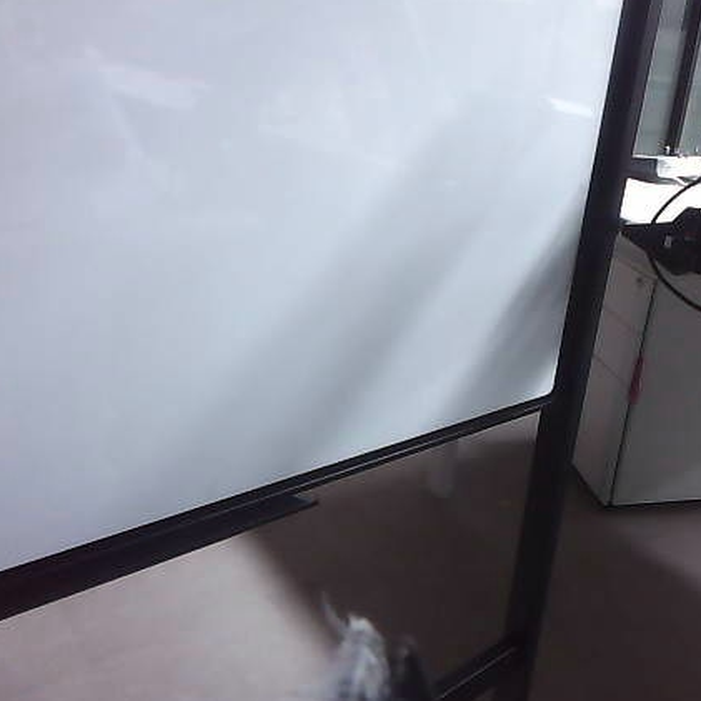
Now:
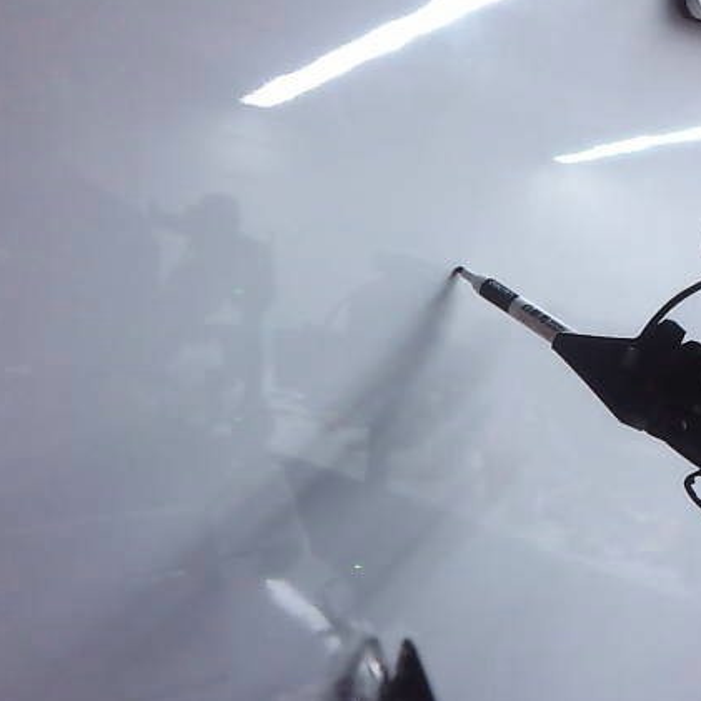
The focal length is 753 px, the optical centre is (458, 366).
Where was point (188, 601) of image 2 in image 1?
out of view
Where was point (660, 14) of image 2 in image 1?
out of view
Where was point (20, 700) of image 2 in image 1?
out of view
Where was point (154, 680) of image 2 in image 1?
out of view
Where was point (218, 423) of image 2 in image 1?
out of view
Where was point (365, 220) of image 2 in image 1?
out of view
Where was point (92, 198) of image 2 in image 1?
out of view
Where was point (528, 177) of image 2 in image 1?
out of view
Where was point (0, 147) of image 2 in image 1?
out of view
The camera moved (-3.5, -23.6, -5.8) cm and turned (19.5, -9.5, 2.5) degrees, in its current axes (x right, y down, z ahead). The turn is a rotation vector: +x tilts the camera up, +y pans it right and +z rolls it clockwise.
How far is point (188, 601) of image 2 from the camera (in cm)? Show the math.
In image 1: out of view, so can't triangulate
Depth by eye ≈ 45.1 cm
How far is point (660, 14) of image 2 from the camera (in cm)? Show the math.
In image 1: out of view, so can't triangulate
Depth by eye ≈ 65.3 cm
